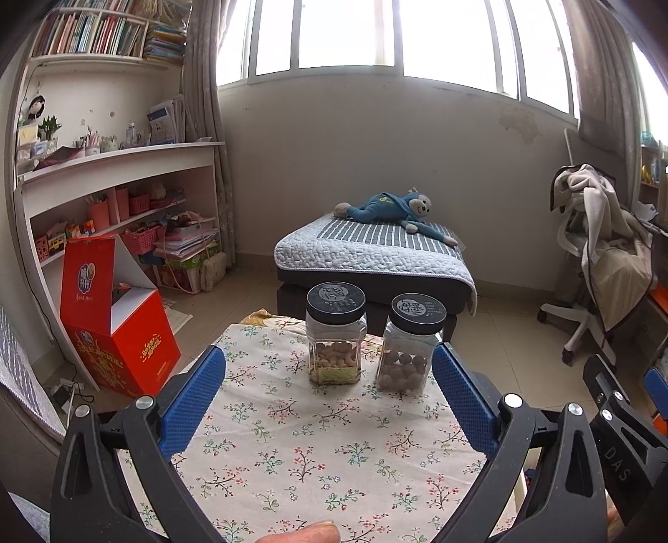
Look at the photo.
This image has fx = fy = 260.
Is the distance from the camera to the spot at pixel (474, 130) greater than the distance to the spot at pixel (267, 488)?
1. No
2. Yes
Answer: 2. Yes
I wonder if the spot at pixel (303, 186) is further away from the camera than the spot at pixel (368, 396).
1. Yes
2. No
Answer: 1. Yes
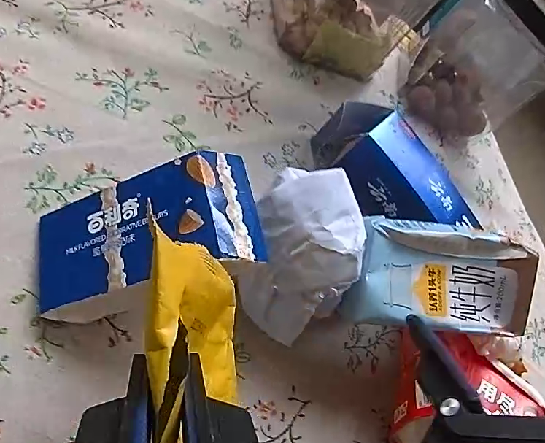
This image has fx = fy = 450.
Is the distance from the camera to the spot at pixel (41, 277) greater than the distance to the spot at pixel (385, 399)?
1. Yes
2. No
Answer: 2. No
I wonder if the spot at pixel (311, 349) is further away from the camera than the spot at pixel (327, 92).
1. No
2. Yes
Answer: 1. No
